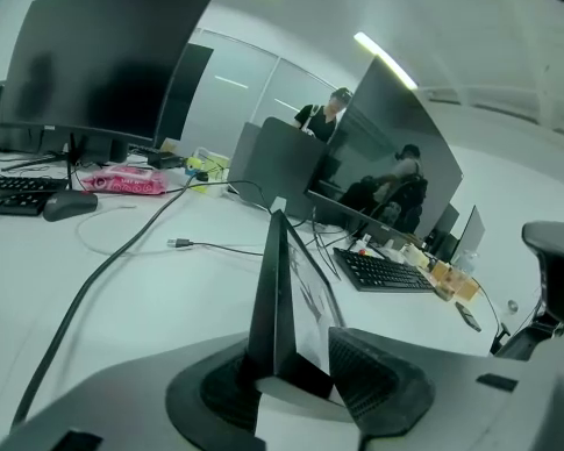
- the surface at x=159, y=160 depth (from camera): 41.1 cm
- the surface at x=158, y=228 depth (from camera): 24.8 cm
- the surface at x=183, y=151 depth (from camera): 241.8 cm
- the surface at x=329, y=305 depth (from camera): 21.8 cm
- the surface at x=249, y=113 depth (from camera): 242.2 cm
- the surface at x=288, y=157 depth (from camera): 47.1 cm
